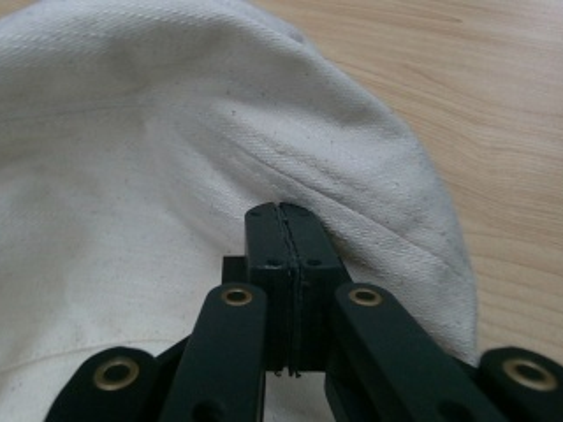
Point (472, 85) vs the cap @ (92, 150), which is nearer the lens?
cap @ (92, 150)

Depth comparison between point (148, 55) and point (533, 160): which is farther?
point (533, 160)

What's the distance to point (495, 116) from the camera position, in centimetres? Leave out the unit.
21

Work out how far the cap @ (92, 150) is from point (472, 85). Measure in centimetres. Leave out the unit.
20

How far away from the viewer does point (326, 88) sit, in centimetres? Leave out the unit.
12

